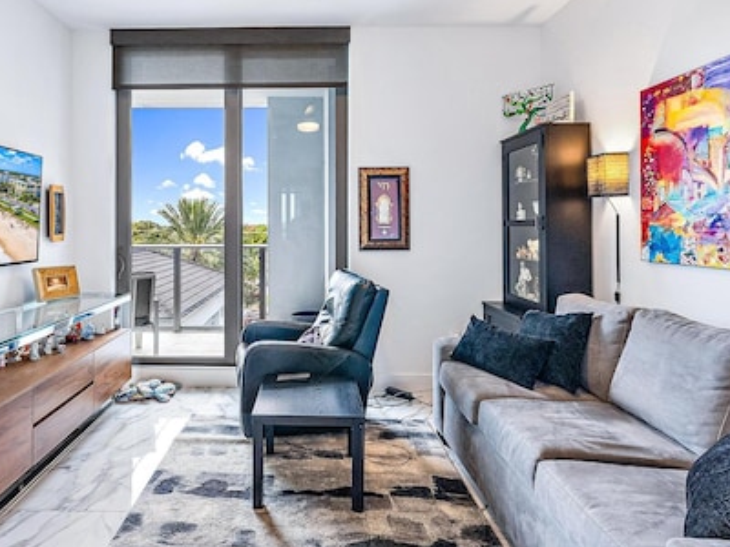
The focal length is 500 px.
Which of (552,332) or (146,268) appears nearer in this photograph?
(552,332)

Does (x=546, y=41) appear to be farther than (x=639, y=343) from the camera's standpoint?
Yes

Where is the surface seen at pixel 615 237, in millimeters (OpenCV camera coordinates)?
(1455, -229, 3249)

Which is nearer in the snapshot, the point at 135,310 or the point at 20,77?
the point at 20,77

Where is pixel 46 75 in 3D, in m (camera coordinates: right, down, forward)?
(-2.27, -1.41, 3.20)

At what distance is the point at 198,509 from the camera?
223 cm

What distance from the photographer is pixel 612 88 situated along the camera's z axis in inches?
126

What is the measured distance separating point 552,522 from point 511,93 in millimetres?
3130

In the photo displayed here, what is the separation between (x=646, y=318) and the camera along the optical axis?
2.48 metres

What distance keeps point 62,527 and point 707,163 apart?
10.7 feet

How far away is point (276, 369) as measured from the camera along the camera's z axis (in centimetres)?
273

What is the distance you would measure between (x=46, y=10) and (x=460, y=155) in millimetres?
3232

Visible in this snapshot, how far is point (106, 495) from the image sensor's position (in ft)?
7.58

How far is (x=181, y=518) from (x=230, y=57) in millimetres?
3158

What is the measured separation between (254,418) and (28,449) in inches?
42.4

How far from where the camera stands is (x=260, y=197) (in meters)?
4.13

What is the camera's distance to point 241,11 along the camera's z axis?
338 cm

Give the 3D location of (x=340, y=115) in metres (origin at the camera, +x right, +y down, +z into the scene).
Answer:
(-0.22, -1.27, 3.96)

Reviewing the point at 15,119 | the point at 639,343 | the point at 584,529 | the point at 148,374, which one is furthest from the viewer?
the point at 148,374

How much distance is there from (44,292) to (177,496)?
1709mm

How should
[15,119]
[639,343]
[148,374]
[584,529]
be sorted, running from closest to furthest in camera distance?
1. [584,529]
2. [639,343]
3. [15,119]
4. [148,374]

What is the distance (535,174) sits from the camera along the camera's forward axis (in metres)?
3.53

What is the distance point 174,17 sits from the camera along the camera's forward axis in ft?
11.1
